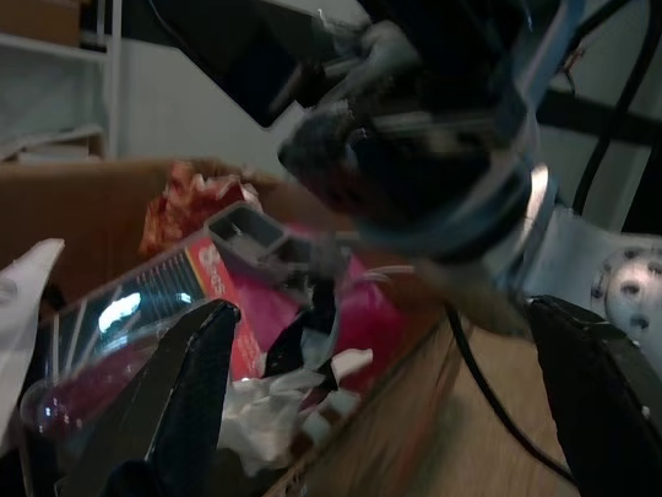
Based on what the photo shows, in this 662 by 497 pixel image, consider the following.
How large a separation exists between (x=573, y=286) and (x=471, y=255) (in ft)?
0.156

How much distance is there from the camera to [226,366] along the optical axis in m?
0.096

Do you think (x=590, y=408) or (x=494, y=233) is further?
(x=494, y=233)

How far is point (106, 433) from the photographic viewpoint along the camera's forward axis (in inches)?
2.79

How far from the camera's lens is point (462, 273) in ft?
0.662

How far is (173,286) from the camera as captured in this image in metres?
0.233

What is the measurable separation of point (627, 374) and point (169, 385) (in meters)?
0.070

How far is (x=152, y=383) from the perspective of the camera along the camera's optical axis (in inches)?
3.01

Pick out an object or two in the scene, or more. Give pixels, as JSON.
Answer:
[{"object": "trash", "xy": [289, 381]}]

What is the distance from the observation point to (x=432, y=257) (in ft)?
0.634

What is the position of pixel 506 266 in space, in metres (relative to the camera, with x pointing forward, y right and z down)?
(0.197, 0.070, 0.007)

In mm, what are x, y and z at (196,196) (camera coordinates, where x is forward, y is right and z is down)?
(329, -89, -34)

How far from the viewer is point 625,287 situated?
19.8 centimetres

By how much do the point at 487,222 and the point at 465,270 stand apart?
0.028 m

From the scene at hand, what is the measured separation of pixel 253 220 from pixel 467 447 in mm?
292

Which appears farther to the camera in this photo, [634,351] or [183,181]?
[183,181]

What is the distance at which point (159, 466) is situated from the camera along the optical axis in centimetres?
6.7

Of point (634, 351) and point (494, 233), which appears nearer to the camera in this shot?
point (634, 351)
